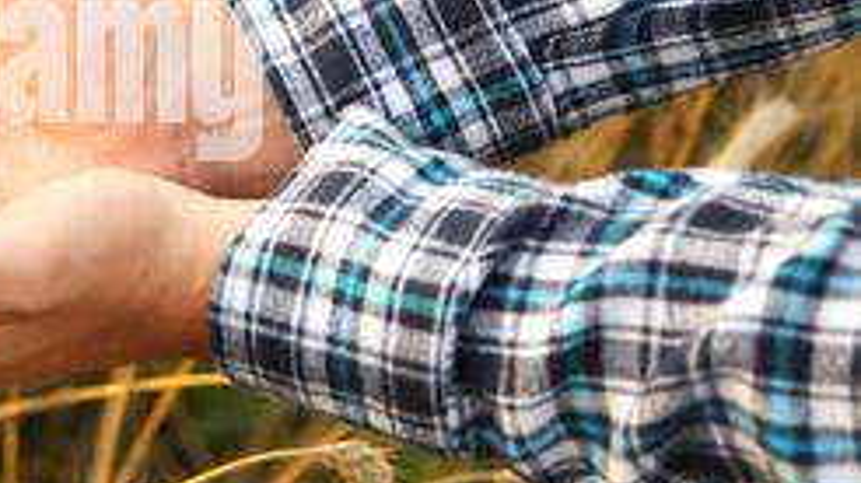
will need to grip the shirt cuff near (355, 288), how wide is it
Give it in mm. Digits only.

93

